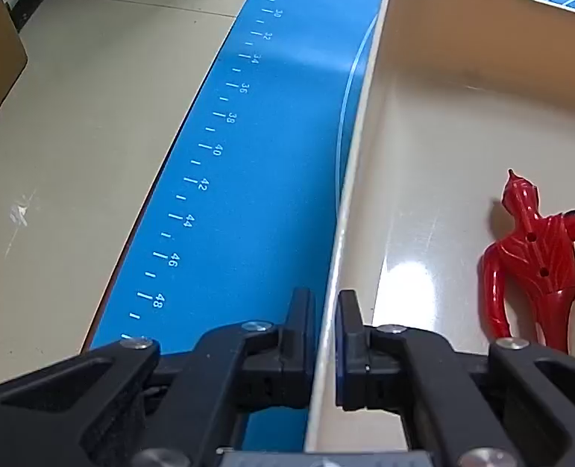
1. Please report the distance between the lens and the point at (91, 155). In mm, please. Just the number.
795
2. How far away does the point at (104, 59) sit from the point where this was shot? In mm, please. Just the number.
878
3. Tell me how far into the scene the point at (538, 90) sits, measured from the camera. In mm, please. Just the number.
276
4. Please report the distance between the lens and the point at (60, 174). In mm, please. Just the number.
780
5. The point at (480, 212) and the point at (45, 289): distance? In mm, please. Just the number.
623
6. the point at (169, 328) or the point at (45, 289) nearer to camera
point at (169, 328)
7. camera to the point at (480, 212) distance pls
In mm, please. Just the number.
254
